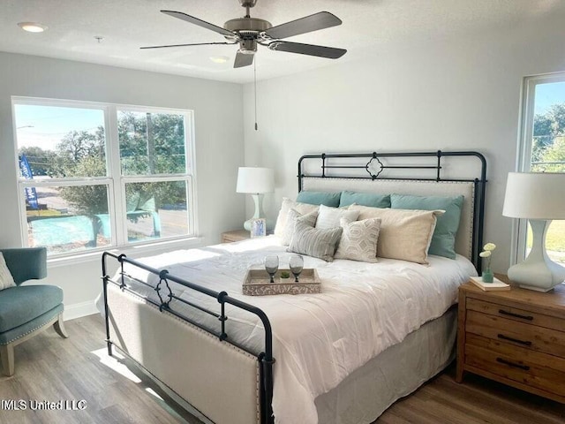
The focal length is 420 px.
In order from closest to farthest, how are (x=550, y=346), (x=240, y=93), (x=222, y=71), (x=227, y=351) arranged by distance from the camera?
(x=227, y=351), (x=550, y=346), (x=222, y=71), (x=240, y=93)

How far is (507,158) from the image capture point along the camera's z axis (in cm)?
316

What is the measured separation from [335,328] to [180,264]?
4.43 feet

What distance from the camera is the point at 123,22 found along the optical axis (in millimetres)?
2877

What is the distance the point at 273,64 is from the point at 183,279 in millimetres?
2566

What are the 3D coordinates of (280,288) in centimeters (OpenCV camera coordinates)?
(-1, 43, 239)

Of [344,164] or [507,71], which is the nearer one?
[507,71]

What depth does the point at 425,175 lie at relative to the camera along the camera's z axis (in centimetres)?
367

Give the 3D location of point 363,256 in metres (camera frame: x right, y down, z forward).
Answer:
(0.60, 0.33, 3.10)

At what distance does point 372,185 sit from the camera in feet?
13.0

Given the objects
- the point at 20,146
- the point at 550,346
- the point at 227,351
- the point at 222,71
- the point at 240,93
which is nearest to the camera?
the point at 227,351

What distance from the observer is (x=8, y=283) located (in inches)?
134

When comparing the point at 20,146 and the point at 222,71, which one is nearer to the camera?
the point at 20,146

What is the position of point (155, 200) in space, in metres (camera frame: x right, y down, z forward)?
(-1.46, -0.14, 4.83)

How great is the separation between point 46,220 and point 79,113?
1097 mm

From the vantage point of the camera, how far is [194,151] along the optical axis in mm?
5000

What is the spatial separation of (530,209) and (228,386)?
203 centimetres

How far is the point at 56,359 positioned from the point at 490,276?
10.7 feet

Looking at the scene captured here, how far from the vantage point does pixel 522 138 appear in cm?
312

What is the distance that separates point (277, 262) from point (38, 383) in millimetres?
1957

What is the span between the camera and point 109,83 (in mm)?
4254

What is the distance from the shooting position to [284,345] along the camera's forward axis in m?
1.91

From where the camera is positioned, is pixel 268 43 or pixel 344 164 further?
pixel 344 164
